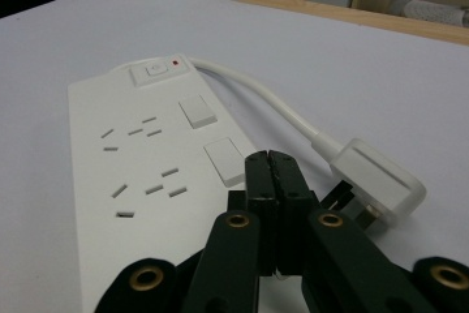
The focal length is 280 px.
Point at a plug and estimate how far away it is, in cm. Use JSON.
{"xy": [388, 191], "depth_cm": 10.7}
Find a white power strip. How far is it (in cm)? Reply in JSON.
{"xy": [162, 146], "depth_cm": 14.2}
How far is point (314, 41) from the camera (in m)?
0.266
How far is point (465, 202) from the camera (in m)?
0.136
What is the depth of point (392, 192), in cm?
10.6
